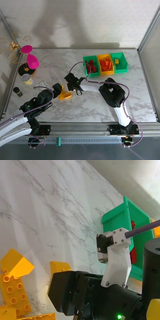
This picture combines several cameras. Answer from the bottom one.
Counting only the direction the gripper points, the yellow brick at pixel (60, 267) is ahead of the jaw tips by 18 centimeters.
